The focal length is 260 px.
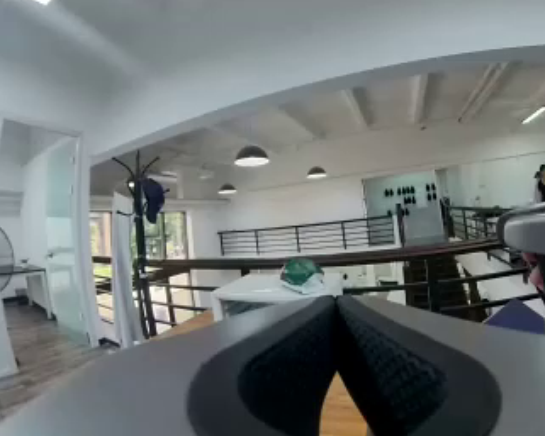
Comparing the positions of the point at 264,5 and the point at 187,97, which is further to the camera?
the point at 187,97

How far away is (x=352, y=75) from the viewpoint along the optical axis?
141.1 cm

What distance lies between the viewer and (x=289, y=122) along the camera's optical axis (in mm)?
5644

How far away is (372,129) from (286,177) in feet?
9.627

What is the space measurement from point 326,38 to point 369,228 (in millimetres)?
6373

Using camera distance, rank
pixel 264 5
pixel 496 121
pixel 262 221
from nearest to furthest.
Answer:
pixel 264 5 → pixel 496 121 → pixel 262 221

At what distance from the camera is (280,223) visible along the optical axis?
8.237m

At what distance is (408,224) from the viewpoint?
674.3cm

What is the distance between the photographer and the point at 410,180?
6550mm

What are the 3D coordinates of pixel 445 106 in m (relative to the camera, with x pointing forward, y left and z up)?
(4.763, -4.082, 2.620)

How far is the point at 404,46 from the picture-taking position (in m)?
1.205

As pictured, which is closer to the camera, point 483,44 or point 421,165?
point 483,44

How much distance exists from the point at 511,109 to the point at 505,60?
5837mm

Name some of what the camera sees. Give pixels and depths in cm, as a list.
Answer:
- white toaster oven (252, 294): 87.0 cm

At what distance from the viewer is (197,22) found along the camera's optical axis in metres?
2.032

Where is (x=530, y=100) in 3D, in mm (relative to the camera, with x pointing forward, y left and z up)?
(3683, -6072, 2617)

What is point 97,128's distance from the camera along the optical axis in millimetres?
2813

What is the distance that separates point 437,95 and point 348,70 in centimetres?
459.7
